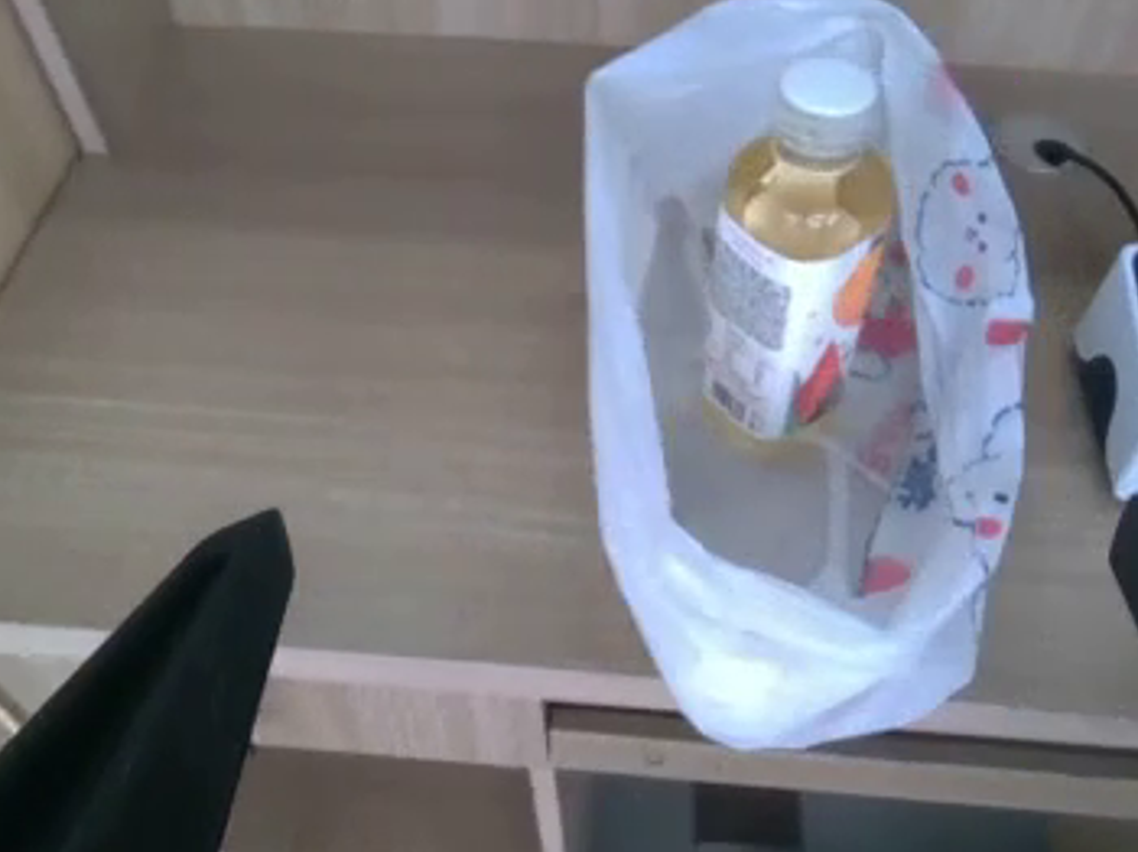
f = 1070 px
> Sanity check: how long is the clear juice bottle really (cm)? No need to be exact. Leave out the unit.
16
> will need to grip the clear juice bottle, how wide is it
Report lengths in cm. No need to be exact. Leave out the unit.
6
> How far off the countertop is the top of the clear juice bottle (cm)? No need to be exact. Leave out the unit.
17
